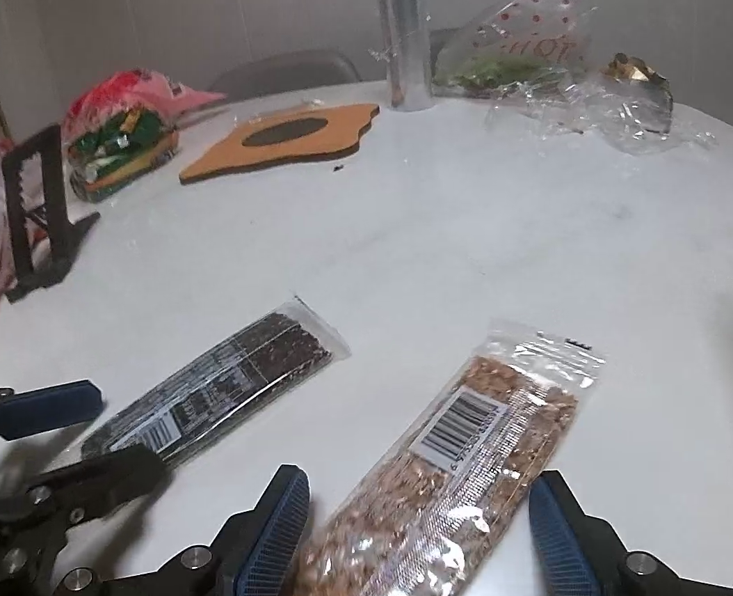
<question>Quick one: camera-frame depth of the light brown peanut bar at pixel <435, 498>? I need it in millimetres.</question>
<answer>114 millimetres.</answer>
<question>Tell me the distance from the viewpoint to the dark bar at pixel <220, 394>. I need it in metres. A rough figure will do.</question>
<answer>0.16 metres.</answer>
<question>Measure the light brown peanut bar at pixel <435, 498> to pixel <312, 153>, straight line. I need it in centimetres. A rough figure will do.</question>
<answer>32 centimetres.</answer>
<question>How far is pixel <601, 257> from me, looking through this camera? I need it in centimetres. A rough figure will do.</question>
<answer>20 centimetres.</answer>
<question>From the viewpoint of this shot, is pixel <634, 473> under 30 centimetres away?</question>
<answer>Yes.</answer>
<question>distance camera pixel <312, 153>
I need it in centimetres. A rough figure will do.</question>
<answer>36 centimetres.</answer>
